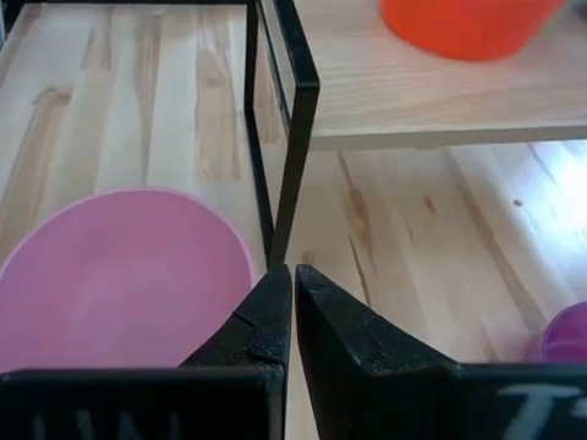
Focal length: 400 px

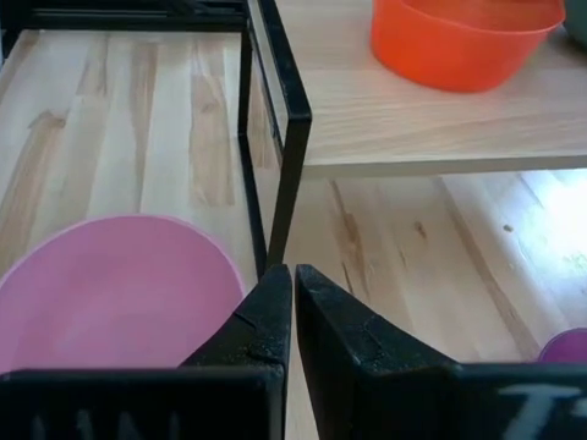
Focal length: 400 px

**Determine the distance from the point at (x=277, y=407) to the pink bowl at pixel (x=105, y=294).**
Approx. 27.9 centimeters

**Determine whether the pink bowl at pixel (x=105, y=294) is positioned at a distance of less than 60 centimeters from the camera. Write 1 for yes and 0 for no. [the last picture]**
1

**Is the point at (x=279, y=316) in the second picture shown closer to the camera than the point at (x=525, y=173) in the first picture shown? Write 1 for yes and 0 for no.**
1

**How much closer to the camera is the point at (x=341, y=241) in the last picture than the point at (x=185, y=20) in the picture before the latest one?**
16.7 centimeters

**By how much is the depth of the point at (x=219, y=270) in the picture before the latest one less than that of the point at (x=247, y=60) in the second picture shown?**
9.3 centimeters

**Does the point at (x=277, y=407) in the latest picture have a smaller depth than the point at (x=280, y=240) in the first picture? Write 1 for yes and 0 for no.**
1

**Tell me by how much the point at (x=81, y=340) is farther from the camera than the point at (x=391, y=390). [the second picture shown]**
Approx. 21.4 centimeters

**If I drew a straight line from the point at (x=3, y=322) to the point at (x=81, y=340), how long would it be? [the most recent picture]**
Approx. 5.6 centimeters

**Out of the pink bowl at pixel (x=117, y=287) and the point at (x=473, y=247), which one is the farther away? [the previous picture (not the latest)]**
The point at (x=473, y=247)

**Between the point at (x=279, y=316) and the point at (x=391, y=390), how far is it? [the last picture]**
Approx. 2.7 centimeters

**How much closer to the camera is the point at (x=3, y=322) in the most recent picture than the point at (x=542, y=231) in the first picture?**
15.7 centimeters

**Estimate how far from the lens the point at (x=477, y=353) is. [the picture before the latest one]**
Approx. 30.1 centimeters

